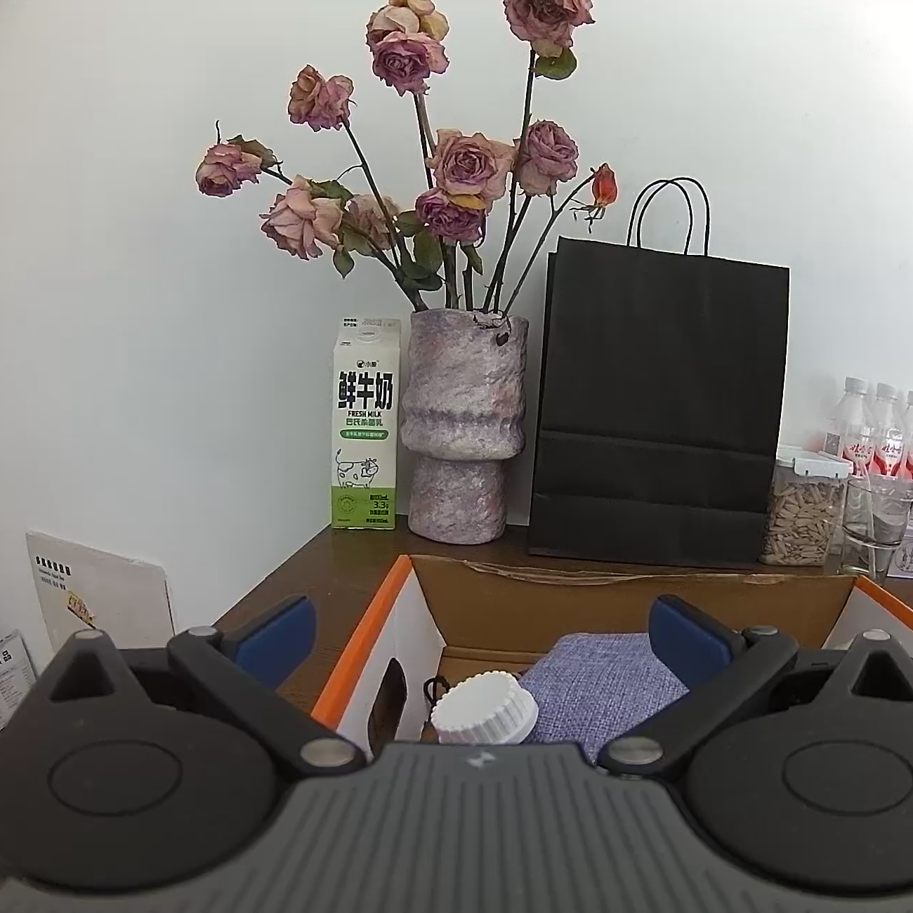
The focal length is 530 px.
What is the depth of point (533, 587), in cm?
32.1
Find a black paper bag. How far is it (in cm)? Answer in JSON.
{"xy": [660, 408], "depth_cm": 50.2}
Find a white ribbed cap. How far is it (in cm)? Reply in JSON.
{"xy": [484, 706], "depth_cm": 18.1}
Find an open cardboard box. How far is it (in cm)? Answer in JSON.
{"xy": [628, 605], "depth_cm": 31.9}
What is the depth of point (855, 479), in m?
0.492
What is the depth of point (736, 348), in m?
0.478
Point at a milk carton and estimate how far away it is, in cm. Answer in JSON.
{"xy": [365, 429], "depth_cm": 55.2}
